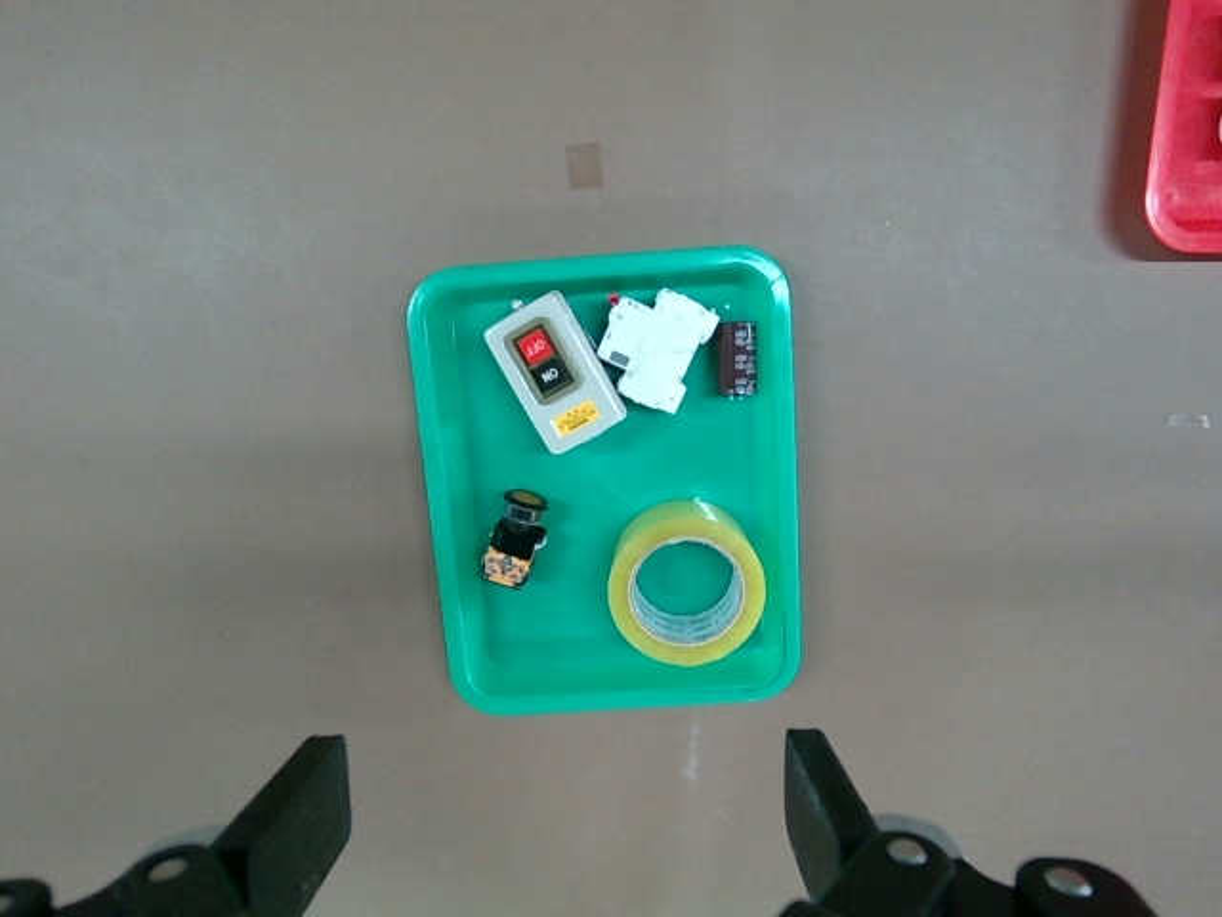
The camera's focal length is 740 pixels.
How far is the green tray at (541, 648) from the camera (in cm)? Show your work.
True size ~ 33.0 cm
Edges: (595, 257), (623, 707)
Apparent size = sqrt((623 - 595)**2 + (707 - 257)**2) = 451 px
Depth = focal length * true size / apparent size = 740 * 33.0 / 451 = 54.1 cm
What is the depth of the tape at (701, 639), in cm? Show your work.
True size ~ 11.7 cm
Edges: (686, 501), (686, 665)
Apparent size = 665 - 501 = 164 px
Depth = focal length * true size / apparent size = 740 * 11.7 / 164 = 52.8 cm
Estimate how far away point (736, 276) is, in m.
0.510
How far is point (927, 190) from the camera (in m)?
0.509
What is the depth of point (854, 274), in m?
0.522
